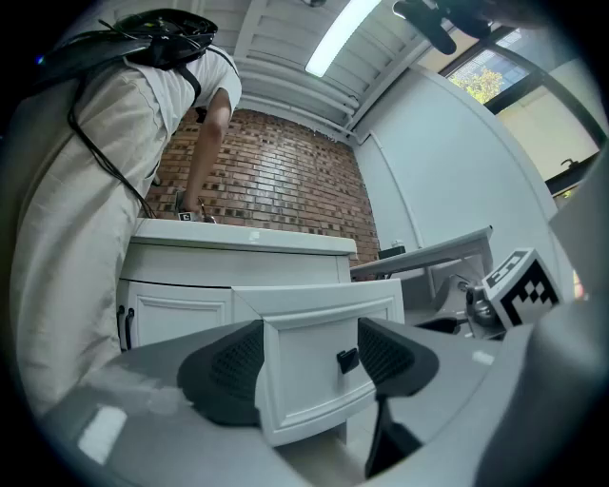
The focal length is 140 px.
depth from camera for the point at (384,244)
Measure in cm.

~120.8 cm

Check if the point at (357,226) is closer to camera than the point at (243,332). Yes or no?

no

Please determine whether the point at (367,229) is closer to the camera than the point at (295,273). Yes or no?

no

